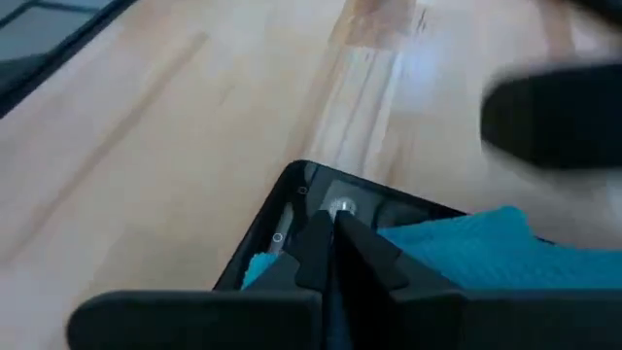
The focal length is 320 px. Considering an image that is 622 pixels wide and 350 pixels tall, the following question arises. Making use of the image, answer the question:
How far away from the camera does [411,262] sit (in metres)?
0.070

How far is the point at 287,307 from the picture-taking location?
0.115 ft

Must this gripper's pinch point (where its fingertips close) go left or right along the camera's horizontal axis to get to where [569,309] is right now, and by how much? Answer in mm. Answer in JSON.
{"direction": "right", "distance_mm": 19}

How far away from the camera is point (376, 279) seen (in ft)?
0.209

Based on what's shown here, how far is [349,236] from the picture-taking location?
8.6cm

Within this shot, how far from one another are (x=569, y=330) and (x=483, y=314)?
0.011 metres

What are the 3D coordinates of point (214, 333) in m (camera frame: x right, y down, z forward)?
(-0.011, 0.018, 0.036)

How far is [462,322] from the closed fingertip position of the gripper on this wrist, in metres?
0.074

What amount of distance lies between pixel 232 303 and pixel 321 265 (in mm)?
36

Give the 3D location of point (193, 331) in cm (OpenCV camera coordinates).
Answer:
(-1.3, 1.7, 3.6)

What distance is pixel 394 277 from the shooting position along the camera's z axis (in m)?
0.064

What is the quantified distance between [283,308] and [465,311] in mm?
20

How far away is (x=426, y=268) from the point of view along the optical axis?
0.222 ft

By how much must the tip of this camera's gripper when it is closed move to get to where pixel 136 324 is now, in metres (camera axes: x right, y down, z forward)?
(-0.030, -0.002, -0.074)

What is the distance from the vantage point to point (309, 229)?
0.089m

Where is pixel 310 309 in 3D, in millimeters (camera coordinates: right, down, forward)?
(0, 15, 35)

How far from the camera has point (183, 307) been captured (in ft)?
0.114

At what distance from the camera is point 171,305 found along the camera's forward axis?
35 millimetres

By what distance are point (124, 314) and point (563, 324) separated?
0.049 m
